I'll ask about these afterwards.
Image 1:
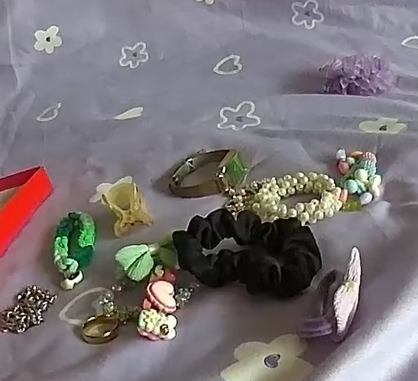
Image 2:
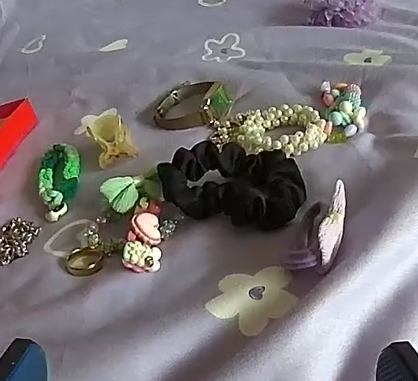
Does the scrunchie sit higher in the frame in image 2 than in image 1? yes
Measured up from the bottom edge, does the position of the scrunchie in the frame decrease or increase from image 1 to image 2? increase
